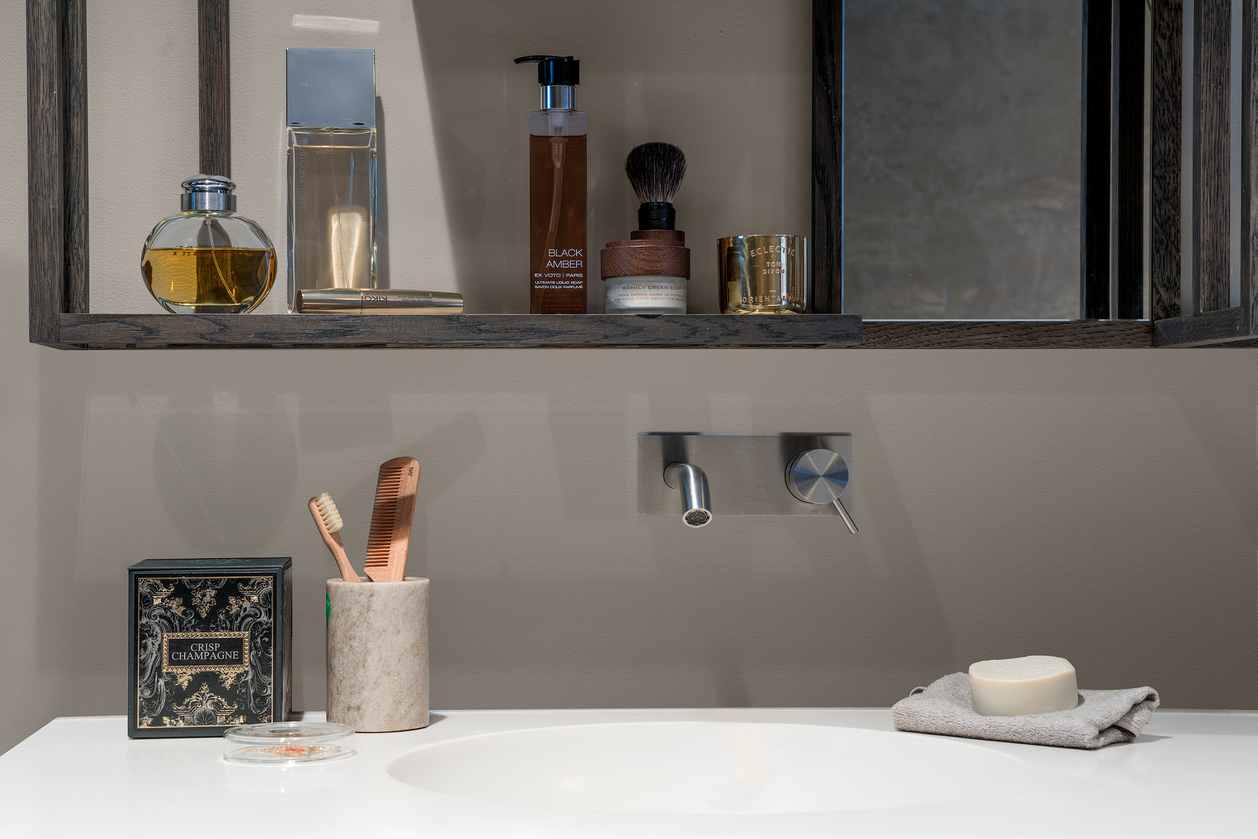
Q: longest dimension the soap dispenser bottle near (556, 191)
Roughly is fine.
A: 20 centimeters end to end.
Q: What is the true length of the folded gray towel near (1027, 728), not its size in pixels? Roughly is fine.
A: It measures roughly 18 centimeters.
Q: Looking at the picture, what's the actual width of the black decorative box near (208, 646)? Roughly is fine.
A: Probably around 13 centimeters.
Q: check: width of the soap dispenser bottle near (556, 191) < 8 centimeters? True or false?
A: true
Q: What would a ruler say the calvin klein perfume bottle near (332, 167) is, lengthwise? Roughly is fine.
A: Approximately 18 centimeters.
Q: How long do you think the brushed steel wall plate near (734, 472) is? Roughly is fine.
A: Roughly 17 centimeters.
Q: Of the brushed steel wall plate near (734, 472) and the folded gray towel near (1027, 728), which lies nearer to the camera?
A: The folded gray towel is closest.
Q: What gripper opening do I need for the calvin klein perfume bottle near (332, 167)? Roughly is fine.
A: Probably around 7 centimeters.
